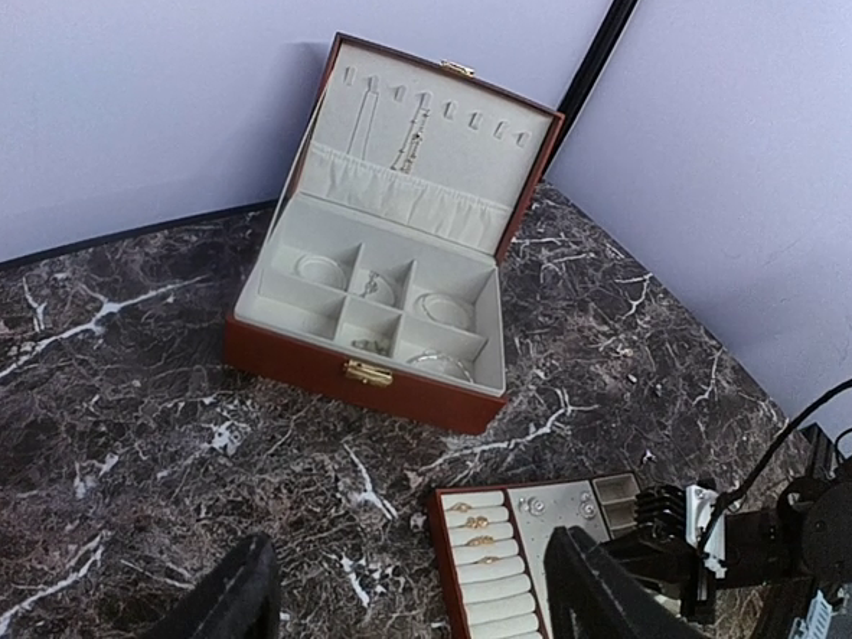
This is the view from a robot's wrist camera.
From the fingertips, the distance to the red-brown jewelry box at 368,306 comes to 35.8 cm.
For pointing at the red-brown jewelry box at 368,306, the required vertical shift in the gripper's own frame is down.
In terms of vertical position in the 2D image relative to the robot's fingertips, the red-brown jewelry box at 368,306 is further up.
